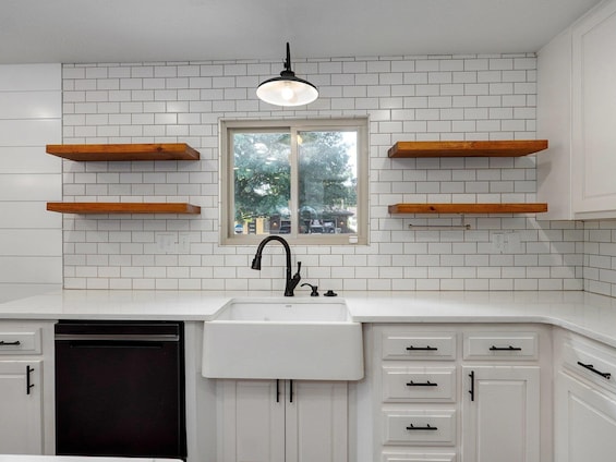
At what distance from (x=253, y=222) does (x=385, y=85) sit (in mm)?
1255

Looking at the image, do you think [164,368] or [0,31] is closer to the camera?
[164,368]

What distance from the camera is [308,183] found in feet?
8.52

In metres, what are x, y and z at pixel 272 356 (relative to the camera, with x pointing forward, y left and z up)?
(1.78, 0.17, -0.59)

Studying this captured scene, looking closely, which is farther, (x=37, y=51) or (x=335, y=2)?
(x=37, y=51)

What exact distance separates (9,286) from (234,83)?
6.69 ft

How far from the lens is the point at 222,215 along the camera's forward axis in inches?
101

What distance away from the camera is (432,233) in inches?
97.4

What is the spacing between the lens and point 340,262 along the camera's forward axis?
8.19ft

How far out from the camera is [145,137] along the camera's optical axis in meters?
2.53

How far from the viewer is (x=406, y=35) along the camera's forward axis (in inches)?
87.1

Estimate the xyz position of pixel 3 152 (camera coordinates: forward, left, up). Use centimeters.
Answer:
(254, 204, 53)

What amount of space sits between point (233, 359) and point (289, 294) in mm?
616

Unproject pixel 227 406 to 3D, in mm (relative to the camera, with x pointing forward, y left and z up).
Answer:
(1856, 394, -860)

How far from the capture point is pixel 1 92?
2543 millimetres

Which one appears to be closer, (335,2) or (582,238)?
(335,2)

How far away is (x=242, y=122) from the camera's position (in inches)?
101

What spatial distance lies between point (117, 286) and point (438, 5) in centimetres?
252

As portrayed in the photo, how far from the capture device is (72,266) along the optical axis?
2547 millimetres

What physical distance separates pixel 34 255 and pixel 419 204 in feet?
8.30

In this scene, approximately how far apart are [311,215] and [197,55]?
1.26 metres
